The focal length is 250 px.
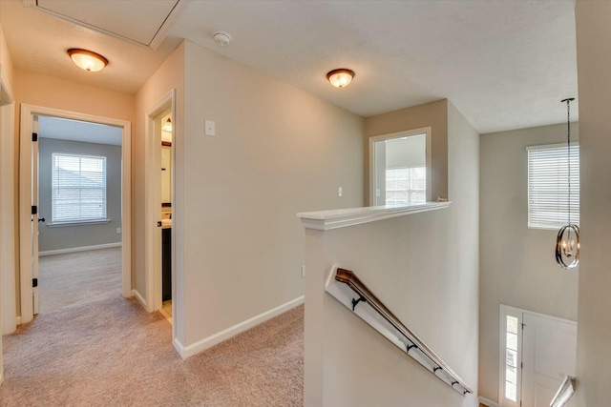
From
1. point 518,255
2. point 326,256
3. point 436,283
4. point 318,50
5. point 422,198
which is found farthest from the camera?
point 422,198

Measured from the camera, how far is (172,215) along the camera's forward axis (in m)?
2.13

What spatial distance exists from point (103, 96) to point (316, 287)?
10.7ft

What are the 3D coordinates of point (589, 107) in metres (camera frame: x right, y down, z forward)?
(1.52, -0.52, 1.36)

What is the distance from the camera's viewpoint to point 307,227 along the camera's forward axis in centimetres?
122

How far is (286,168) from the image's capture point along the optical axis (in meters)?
2.76

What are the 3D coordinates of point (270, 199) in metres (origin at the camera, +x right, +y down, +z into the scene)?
(-0.36, -0.04, 2.59)

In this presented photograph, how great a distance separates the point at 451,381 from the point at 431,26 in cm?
347

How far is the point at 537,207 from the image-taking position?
4320 mm

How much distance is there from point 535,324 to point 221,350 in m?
5.22

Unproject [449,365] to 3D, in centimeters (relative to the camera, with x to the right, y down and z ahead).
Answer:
(174, 196, 307)

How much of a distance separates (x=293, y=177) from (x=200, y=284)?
1.42 m

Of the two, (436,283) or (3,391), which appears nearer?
(3,391)

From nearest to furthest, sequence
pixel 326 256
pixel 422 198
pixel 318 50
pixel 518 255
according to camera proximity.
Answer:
pixel 326 256 < pixel 318 50 < pixel 518 255 < pixel 422 198

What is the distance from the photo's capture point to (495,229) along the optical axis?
4.61 m

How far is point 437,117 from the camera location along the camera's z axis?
10.4 feet

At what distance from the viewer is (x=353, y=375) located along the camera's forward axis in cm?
138

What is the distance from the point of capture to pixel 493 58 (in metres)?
2.20

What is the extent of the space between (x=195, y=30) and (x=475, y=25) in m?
2.00

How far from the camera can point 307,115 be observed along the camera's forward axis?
301cm

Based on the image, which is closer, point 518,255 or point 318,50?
point 318,50

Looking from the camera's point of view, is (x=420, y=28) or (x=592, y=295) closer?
(x=592, y=295)

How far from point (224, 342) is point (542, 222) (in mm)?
5210
